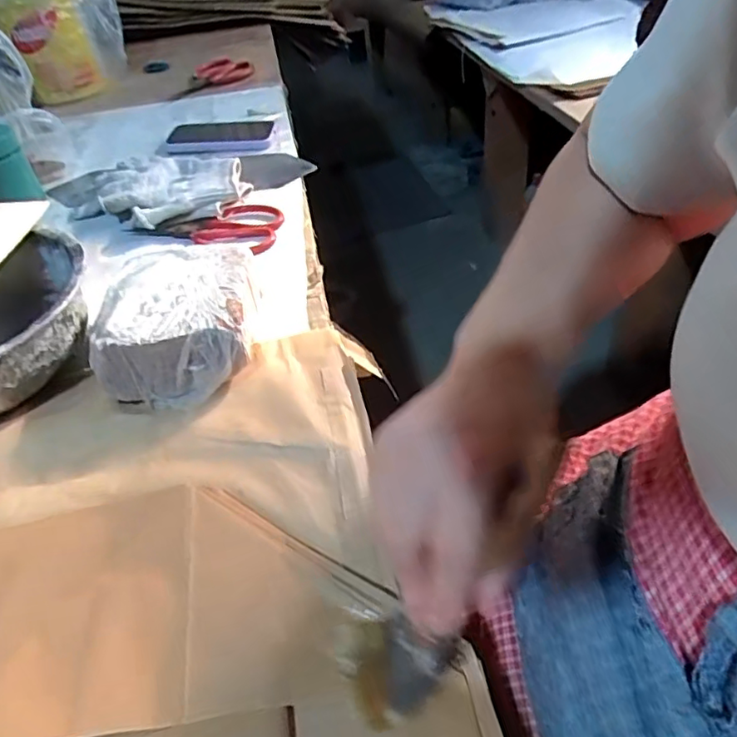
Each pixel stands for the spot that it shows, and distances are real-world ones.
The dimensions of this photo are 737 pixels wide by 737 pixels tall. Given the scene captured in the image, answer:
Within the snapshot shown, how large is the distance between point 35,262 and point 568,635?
0.54 metres

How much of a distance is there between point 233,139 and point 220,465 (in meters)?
0.58

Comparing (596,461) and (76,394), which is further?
(76,394)

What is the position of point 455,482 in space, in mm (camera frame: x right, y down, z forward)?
(34, 44, 226)

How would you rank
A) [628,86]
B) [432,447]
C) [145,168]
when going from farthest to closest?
[145,168]
[628,86]
[432,447]

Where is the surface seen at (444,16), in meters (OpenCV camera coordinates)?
(0.212, -0.981, 1.617)

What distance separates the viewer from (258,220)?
680 millimetres

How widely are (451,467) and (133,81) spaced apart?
1.15m

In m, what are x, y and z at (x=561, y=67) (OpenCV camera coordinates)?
(0.456, -0.709, 1.370)

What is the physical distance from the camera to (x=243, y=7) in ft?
4.47

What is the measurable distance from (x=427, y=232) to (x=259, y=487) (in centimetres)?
161.5

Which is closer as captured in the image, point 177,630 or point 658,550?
point 658,550

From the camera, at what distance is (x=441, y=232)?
188.8 centimetres

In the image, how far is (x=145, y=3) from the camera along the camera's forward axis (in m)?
1.33

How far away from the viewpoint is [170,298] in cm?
45.8

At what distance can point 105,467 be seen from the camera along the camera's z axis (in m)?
0.42

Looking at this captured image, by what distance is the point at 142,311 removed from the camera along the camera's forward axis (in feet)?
1.47

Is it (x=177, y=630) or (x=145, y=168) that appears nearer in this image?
(x=177, y=630)

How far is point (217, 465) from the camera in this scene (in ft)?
1.33

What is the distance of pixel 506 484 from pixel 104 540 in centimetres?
25.1

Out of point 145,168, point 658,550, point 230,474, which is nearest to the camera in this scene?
point 658,550

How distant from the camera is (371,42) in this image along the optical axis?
2537mm

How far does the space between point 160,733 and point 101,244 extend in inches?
21.46
